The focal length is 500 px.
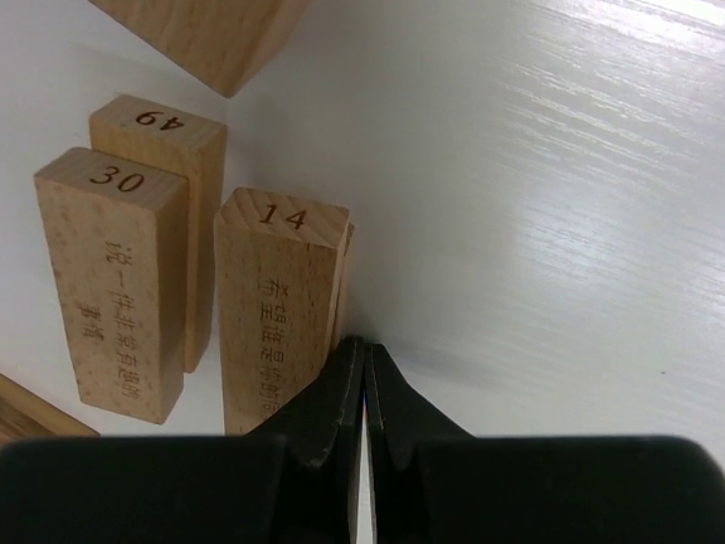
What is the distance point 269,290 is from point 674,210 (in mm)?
90

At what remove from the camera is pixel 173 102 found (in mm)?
111

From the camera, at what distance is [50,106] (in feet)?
0.379

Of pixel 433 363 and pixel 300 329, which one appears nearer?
pixel 300 329

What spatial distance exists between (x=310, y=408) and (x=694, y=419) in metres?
0.125

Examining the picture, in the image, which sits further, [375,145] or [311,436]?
[375,145]

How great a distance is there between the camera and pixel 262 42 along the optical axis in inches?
2.88

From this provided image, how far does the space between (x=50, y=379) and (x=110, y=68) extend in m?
0.130

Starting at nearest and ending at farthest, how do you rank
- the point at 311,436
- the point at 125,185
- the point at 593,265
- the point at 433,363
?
the point at 311,436 < the point at 125,185 < the point at 593,265 < the point at 433,363

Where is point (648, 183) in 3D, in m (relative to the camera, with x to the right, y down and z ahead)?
(0.061, -0.019, 0.105)

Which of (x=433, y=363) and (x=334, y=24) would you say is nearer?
(x=334, y=24)

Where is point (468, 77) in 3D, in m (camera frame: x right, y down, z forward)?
(0.021, -0.038, 0.098)

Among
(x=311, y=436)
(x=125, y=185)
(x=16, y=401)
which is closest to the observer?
(x=311, y=436)

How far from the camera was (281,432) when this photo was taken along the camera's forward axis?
0.078 meters

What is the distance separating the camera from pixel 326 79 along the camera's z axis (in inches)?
4.03

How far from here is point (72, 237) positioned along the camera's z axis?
0.101 meters

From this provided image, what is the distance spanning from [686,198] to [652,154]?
0.014m

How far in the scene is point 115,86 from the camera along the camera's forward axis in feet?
0.361

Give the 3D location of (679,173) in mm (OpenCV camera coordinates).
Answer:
(66, -21, 102)

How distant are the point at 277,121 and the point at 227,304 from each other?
4.2cm

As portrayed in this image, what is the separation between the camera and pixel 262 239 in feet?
0.329

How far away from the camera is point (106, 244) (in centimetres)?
10.1

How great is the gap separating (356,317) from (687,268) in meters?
0.084
